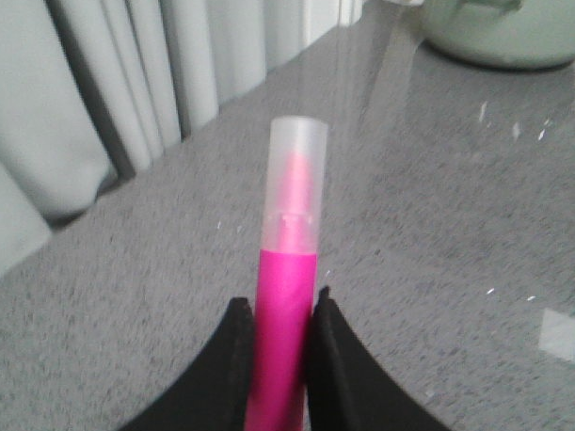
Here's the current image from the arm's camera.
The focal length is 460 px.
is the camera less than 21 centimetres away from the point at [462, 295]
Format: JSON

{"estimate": false}

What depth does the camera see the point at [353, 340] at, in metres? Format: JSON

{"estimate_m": 0.093}

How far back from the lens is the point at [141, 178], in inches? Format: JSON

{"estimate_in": 18.4}

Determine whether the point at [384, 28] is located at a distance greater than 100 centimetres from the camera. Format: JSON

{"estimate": false}

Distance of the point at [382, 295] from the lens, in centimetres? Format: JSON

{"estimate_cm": 35.7}

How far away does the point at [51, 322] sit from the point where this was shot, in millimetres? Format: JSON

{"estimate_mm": 340}

